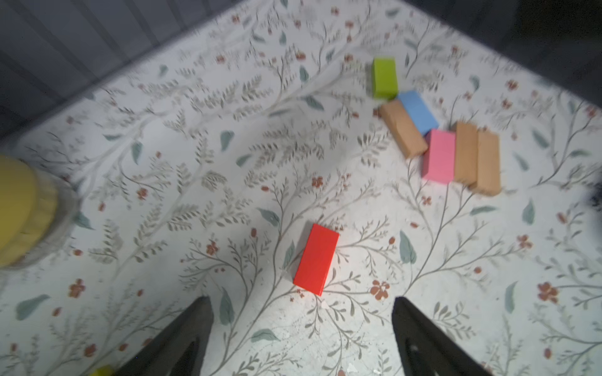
Is the red block near [315, 258] under 3 inches wide?
Answer: Yes.
Which way in the image, up or down, should the robot move the red block near [315, 258] to put it at the light blue block near [417, 112]?
Answer: Up.
Which side of the image would the light blue block near [417, 112] move toward on its way to the red block near [315, 258], the left or the right?
Answer: Left.
